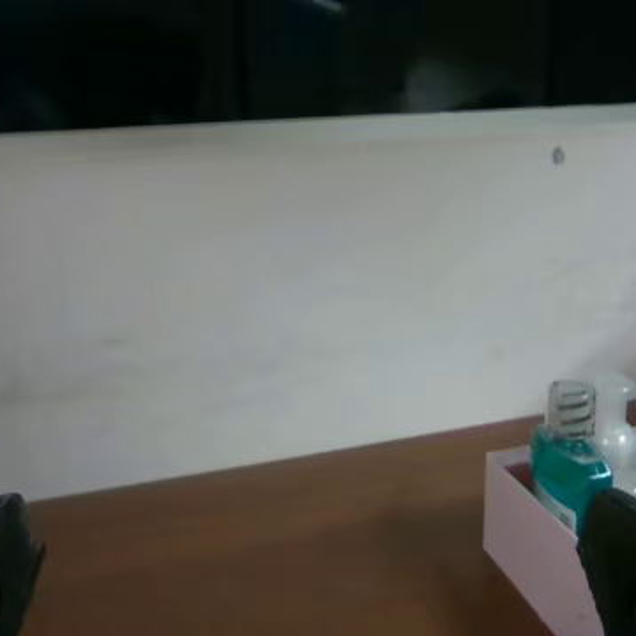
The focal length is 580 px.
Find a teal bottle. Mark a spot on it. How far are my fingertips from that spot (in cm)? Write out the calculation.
Where the fingertips would meet: at (309, 522), depth ≈ 9.5 cm
Teal bottle: at (569, 465), depth ≈ 38.9 cm
Forward = object depth - fingertip depth = 38.9 - 9.5 = 29.4 cm
Right of the fingertips ≈ 17.4 cm
Down from the fingertips ≈ 6.6 cm
Straight-line distance = √(forward² + right² + down²) = √(29.4² + 17.4² + 6.6²) = 34.8 cm
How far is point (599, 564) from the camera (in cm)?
9.0
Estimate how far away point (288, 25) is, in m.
0.585
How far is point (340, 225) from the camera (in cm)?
64.7
